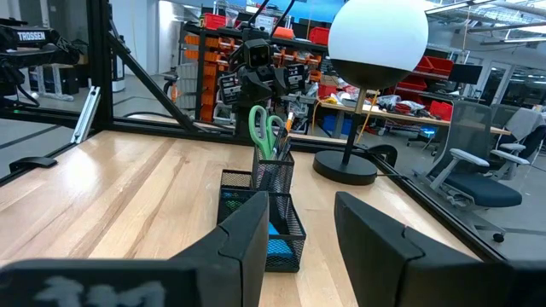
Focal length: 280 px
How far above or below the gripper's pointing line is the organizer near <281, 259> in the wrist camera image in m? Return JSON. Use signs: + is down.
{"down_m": 0.177}

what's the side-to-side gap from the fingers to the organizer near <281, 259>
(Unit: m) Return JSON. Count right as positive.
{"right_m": -0.002}

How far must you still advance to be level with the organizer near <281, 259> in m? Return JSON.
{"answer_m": 0.167}

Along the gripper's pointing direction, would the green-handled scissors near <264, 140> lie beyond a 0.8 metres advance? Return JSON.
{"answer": false}

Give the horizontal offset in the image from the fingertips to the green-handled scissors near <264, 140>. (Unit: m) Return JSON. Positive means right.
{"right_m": -0.027}

